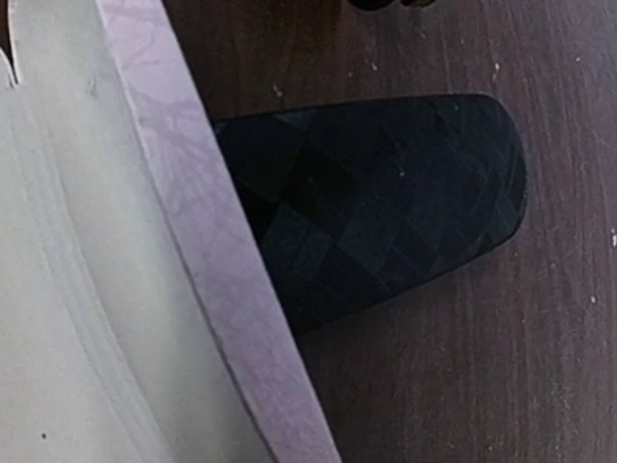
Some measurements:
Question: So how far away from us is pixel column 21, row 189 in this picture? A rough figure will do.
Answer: The depth is 13cm.

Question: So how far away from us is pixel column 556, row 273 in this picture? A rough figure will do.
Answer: The depth is 26cm.

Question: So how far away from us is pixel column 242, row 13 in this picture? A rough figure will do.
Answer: The depth is 18cm.

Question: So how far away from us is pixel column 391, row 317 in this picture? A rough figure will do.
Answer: The depth is 19cm.

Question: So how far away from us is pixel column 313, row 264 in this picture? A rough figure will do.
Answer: The depth is 14cm.

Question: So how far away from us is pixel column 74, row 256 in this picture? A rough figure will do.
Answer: The depth is 13cm.

